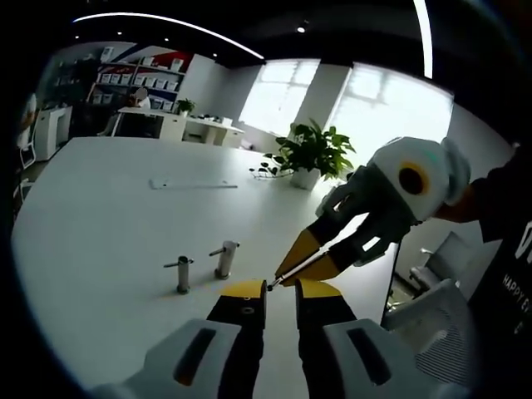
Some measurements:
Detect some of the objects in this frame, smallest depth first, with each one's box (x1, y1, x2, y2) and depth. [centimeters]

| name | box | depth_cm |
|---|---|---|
| metal cylinder post | [209, 241, 239, 279] | 22.9 |
| green potted plant | [258, 119, 356, 190] | 80.5 |
| green potted plant | [177, 99, 195, 117] | 255.1 |
| white storage bin | [155, 79, 167, 89] | 309.5 |
| white storage bin | [166, 81, 177, 91] | 335.5 |

